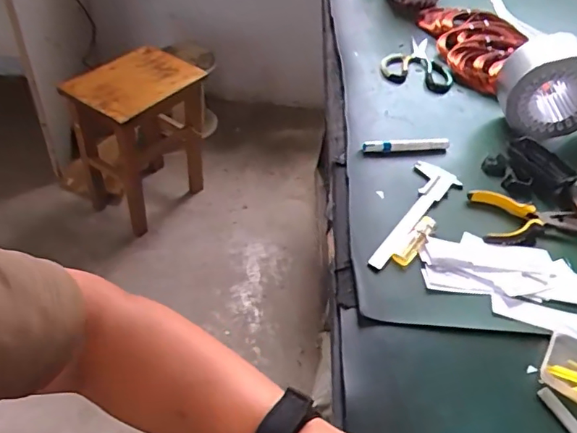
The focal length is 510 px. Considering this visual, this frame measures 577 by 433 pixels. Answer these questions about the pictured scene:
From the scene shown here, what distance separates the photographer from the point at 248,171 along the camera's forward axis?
1810 millimetres

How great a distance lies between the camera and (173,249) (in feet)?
5.358

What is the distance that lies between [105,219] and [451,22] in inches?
47.28

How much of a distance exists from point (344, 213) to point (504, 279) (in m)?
0.210

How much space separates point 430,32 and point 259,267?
837 mm

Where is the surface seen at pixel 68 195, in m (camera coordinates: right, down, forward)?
(-0.743, -0.070, 1.706)

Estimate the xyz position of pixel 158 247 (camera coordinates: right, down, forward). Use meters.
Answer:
(-0.397, 0.094, 1.548)

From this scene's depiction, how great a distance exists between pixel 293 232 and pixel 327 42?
727 mm

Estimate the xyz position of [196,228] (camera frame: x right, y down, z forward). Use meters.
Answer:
(-0.300, 0.039, 1.652)

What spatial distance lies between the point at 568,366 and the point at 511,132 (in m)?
0.450

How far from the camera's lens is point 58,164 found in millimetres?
1656

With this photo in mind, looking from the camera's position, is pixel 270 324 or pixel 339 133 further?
pixel 270 324

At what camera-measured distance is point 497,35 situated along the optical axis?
103.6cm

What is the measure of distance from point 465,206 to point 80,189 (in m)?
1.370

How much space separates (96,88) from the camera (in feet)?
4.335

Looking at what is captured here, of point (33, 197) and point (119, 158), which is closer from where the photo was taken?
point (119, 158)

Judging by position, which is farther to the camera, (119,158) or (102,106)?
(119,158)

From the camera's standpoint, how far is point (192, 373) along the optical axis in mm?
352

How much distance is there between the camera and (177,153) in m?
1.779

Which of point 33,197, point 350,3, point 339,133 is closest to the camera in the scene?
point 339,133

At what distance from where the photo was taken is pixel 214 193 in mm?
1727

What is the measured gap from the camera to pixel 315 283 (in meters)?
1.412

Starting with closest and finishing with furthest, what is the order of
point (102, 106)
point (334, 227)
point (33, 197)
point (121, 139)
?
point (334, 227) < point (102, 106) < point (121, 139) < point (33, 197)
